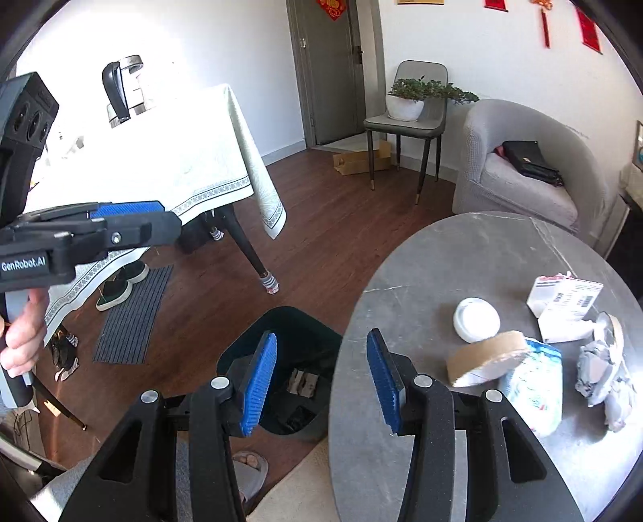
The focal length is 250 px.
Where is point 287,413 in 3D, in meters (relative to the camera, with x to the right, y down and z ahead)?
(-0.091, 0.389, 0.588)

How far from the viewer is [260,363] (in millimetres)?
94

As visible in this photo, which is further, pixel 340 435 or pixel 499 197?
pixel 499 197

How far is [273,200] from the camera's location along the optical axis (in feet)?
2.022

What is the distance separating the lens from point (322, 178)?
1.641 metres

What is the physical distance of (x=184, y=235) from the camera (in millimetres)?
1105

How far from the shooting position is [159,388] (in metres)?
0.654

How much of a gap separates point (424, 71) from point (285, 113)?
1.280 meters

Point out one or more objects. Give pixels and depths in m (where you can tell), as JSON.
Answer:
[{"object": "plastic wrapper", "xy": [534, 385]}, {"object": "white round lid", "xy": [477, 320], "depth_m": 0.160}, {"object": "cardboard tape roll", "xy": [488, 355], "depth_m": 0.119}]

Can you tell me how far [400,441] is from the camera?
0.121m

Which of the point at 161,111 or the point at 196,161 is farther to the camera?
the point at 196,161

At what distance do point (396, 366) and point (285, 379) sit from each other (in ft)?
2.135

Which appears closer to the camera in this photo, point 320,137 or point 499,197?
point 499,197

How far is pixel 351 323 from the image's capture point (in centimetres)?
19.2

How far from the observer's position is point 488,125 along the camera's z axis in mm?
758

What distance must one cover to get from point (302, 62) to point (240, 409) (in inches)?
96.33

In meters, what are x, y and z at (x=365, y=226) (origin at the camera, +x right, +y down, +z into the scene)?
(0.216, -0.216, 1.174)

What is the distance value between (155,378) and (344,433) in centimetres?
87.2
